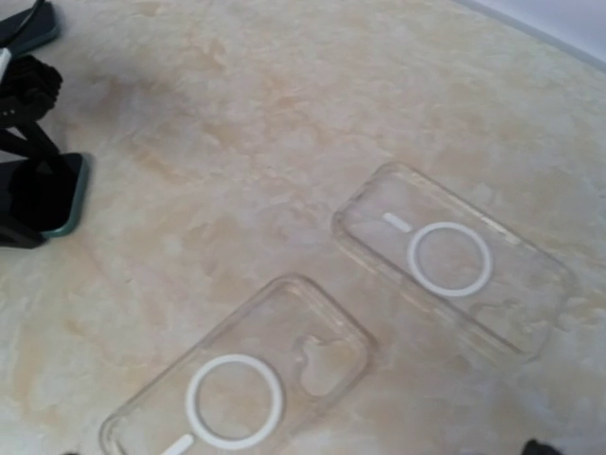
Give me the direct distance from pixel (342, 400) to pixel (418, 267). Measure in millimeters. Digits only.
97
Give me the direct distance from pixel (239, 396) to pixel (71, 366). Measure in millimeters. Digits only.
108
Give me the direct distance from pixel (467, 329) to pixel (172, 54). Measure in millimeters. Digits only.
339
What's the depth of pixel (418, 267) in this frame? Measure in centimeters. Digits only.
30.2
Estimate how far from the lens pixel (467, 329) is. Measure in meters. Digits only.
0.280
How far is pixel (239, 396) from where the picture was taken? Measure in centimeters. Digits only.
26.6
